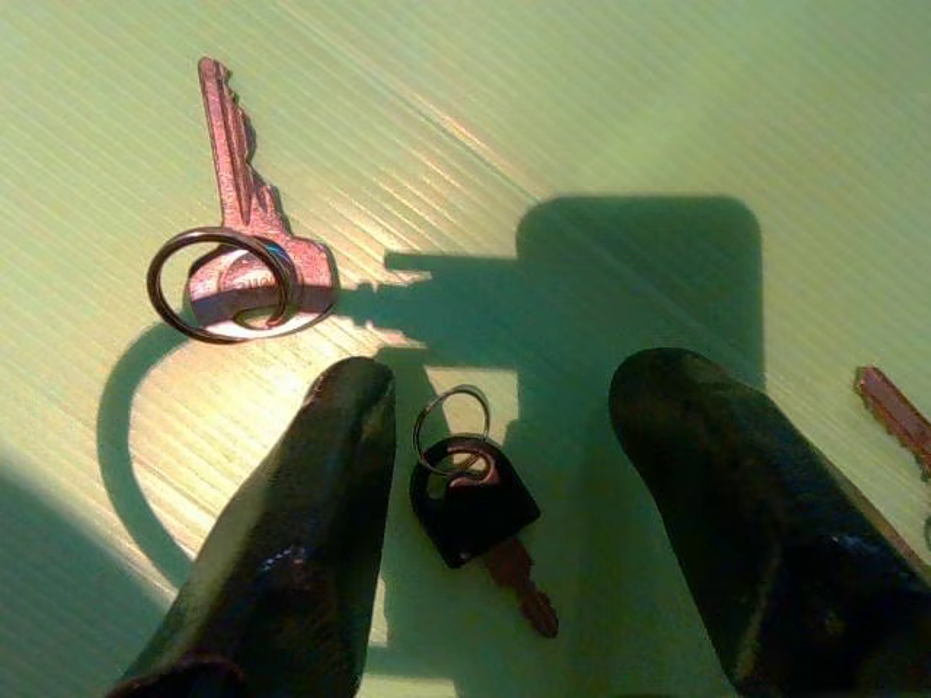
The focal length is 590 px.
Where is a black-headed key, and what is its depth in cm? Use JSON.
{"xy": [474, 503], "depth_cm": 10.9}
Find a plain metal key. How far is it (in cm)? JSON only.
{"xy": [240, 220], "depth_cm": 11.0}
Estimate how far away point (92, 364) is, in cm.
11.4
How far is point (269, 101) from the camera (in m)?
0.113
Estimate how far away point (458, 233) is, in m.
0.115
